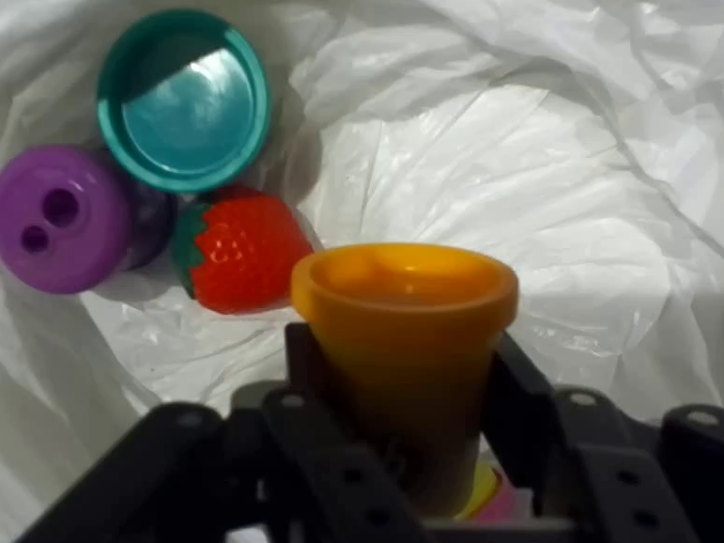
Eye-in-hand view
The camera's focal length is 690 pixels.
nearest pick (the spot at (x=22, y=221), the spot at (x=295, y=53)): the spot at (x=22, y=221)
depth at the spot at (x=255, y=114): 19 cm
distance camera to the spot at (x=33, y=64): 20 cm
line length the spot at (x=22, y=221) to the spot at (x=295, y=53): 10 cm
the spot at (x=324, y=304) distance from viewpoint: 15 cm
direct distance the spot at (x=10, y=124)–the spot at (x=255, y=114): 9 cm
